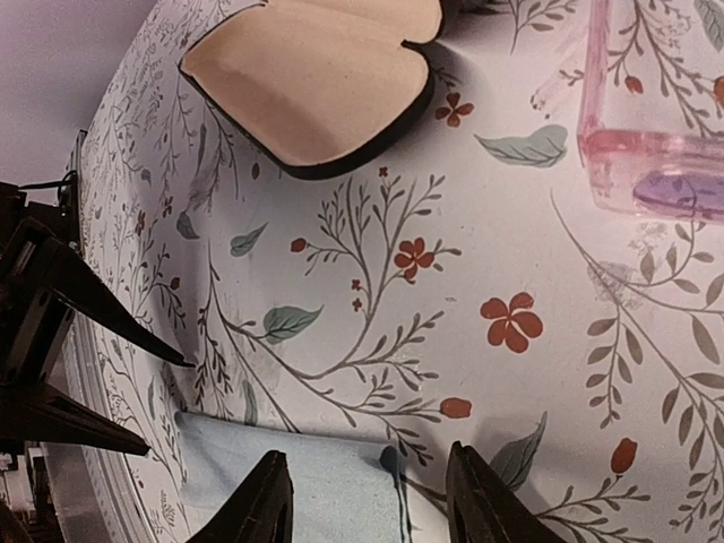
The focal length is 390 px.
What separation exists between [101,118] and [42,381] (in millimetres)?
402

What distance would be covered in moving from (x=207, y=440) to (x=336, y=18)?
20.0cm

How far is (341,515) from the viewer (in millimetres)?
119

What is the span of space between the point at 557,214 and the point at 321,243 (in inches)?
3.20

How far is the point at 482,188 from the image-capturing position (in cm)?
10.7

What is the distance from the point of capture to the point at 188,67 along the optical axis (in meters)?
0.17

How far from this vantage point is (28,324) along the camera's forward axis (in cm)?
12.5

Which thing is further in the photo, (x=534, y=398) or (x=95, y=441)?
(x=95, y=441)

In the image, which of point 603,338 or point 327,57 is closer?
point 603,338

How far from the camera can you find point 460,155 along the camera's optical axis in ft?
0.37

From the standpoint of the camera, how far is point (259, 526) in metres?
0.07

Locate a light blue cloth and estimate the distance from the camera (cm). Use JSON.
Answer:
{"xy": [306, 487], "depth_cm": 12.9}

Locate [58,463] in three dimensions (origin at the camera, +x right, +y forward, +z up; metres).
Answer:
(-0.455, 0.398, -0.289)

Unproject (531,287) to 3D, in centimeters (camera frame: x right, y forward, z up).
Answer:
(4.4, 9.6, -0.5)

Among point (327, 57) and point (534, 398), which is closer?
point (534, 398)

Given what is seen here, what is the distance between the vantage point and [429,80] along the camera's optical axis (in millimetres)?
104

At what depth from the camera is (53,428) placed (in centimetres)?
12.3

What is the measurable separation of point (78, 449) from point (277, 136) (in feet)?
1.40
